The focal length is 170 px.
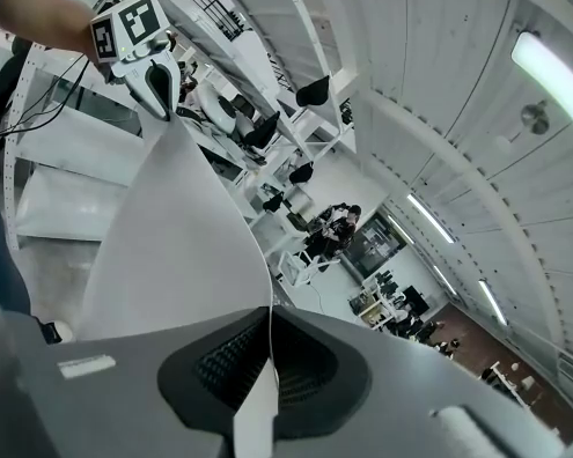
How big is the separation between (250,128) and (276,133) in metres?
0.83

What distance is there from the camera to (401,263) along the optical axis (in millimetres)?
5008

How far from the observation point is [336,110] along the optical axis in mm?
1237

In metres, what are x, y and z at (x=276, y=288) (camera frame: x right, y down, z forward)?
(-0.062, 0.369, 1.054)

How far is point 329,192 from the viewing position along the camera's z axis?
4.85 meters

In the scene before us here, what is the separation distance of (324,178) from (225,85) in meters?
3.58

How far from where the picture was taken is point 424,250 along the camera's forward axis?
4.44 meters

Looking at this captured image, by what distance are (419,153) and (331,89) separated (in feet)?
7.04

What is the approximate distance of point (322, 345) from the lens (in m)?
0.07

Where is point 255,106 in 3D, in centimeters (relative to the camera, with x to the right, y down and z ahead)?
(-27.8, -113.7, 140.7)

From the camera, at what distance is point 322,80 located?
0.90 meters

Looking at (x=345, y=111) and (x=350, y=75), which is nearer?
(x=350, y=75)

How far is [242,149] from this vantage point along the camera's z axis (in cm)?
120.3

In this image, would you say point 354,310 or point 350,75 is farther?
point 354,310

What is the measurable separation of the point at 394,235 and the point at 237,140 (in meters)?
5.37

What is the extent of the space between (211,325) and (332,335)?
56 mm

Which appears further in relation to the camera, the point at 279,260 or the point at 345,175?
the point at 345,175

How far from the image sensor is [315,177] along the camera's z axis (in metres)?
4.91

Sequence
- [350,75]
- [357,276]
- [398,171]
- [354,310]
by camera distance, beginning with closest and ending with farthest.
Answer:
1. [350,75]
2. [398,171]
3. [354,310]
4. [357,276]

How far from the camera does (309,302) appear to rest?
8.652 ft

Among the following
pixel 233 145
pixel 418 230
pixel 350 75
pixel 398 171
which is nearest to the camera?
pixel 233 145

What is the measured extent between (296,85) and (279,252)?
177.4 cm

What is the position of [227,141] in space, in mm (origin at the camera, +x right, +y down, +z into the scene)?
(-356, -534, 962)
